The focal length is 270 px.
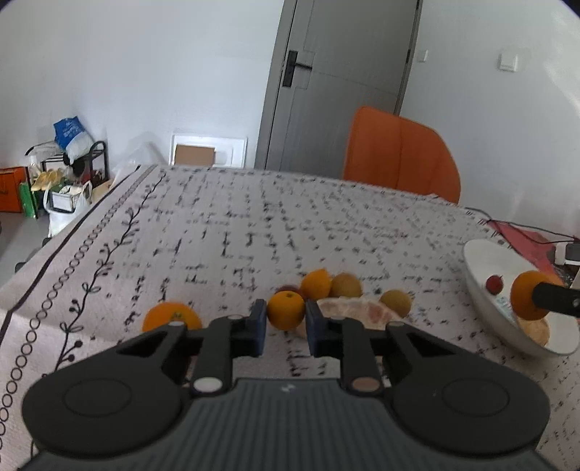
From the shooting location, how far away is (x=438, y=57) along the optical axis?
3.634 feet

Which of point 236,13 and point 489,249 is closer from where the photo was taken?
point 489,249

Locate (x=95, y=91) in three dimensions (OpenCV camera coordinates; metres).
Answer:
(-1.212, -0.947, 1.174)

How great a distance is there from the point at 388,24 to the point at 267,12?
2.529 ft

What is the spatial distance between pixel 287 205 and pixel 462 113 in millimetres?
1246

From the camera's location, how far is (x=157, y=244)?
23.3cm

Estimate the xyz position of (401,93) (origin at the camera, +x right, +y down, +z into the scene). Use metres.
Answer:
(0.760, -0.994, 1.488)

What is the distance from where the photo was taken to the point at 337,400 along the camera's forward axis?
0.054 m

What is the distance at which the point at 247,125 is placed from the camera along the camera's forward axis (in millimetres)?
1508

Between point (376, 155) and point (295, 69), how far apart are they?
3.374ft

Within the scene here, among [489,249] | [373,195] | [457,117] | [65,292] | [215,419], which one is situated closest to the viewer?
[215,419]

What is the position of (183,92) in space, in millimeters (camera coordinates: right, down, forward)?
(-615, -882, 1326)

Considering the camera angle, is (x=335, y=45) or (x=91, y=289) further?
(x=335, y=45)

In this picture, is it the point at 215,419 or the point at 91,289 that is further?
the point at 91,289

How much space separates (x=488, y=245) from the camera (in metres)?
0.298

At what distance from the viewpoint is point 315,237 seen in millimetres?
290

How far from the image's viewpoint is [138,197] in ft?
0.993

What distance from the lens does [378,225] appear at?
351 millimetres

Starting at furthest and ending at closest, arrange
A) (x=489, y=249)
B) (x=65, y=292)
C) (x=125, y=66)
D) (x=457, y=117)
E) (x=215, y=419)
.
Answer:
(x=125, y=66) → (x=457, y=117) → (x=489, y=249) → (x=65, y=292) → (x=215, y=419)

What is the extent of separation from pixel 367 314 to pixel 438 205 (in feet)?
1.369

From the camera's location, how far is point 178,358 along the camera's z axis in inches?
3.05

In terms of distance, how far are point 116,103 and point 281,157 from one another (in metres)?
1.139

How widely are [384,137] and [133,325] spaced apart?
776 millimetres
